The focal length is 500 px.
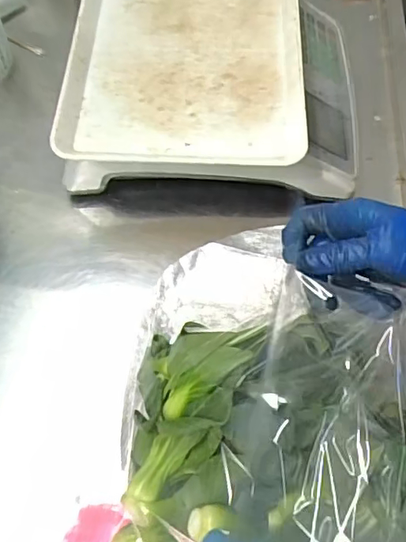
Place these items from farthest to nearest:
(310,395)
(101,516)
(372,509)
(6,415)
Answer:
1. (6,415)
2. (101,516)
3. (310,395)
4. (372,509)

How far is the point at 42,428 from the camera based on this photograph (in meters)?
0.41

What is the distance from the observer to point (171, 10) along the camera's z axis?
0.50 metres

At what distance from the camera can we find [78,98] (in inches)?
16.98

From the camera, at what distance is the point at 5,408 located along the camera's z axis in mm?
415

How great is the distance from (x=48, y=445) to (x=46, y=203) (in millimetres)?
236

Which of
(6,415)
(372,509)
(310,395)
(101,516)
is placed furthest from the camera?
(6,415)

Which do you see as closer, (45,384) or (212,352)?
(212,352)

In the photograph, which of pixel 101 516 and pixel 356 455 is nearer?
pixel 356 455

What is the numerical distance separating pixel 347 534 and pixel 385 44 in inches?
21.08

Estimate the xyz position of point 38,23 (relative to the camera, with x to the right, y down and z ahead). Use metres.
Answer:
(-0.227, -0.340, 0.681)

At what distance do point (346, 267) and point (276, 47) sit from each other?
254 mm

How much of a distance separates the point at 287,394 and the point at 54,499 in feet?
0.68

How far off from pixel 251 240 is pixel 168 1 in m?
0.26

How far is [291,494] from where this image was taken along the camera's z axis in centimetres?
28.5

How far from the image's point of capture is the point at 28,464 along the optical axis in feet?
1.29

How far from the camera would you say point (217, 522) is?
0.29 meters

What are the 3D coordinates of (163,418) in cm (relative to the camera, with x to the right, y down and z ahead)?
(-2.6, 9.6, 33.2)

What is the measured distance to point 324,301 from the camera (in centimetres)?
31.9

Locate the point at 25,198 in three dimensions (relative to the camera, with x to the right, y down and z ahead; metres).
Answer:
(-0.181, -0.074, 0.507)

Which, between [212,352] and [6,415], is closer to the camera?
[212,352]

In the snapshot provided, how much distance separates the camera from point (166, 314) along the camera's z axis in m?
0.44

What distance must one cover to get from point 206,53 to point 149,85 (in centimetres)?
6.8
